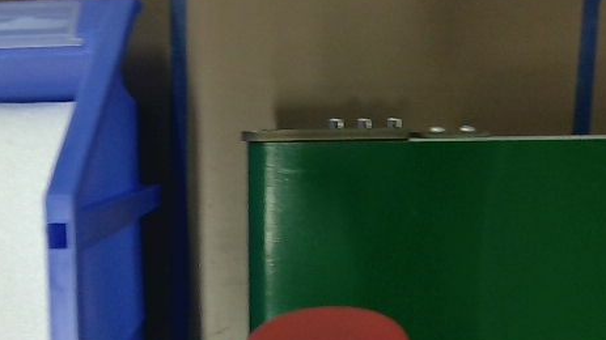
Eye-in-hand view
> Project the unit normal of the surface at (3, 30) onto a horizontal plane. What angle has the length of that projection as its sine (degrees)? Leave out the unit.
43
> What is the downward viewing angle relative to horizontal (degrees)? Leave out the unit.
85
